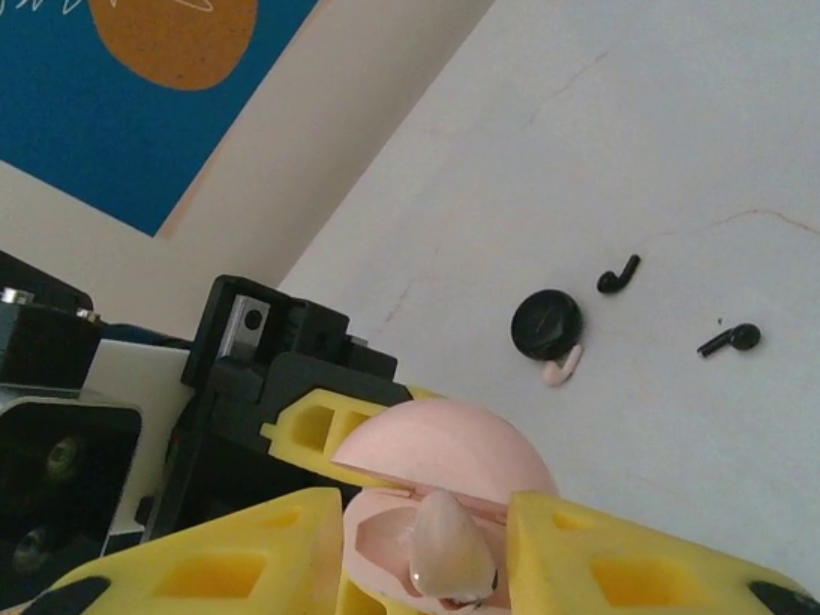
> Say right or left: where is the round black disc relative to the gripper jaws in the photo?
Right.
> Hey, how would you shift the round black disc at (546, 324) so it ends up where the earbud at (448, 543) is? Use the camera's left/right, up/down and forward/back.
Left: 0.080 meters, down: 0.021 meters, back: 0.295 meters.
